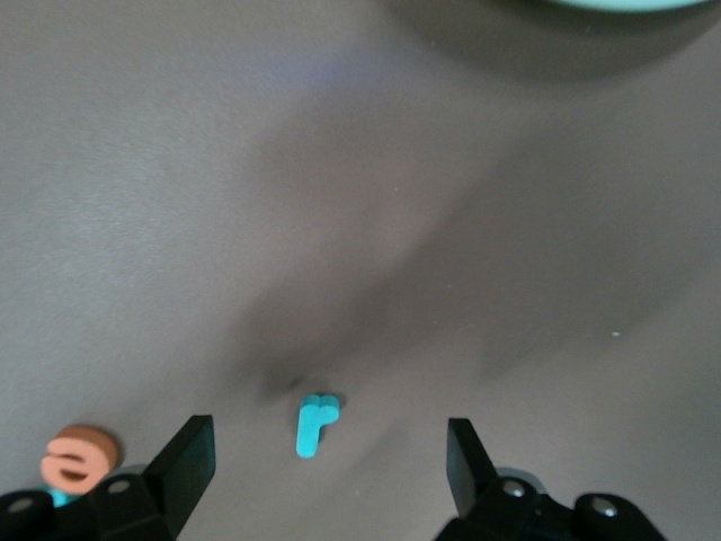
The camera's distance to point x=276, y=140 comes out to 15.8 cm.
Between point x=577, y=522 and point x=662, y=441, the nearer to the camera turns out to be point x=577, y=522.
Of point x=540, y=481 and point x=628, y=225, the one farther from the camera is point x=540, y=481.
From the lens, point x=620, y=211 is about 17.6 cm away.
Relative to the camera, point x=390, y=96 sits at a depth of 15.7 cm.
Going straight from point x=577, y=522 to point x=540, y=481 covers 12.1 cm.
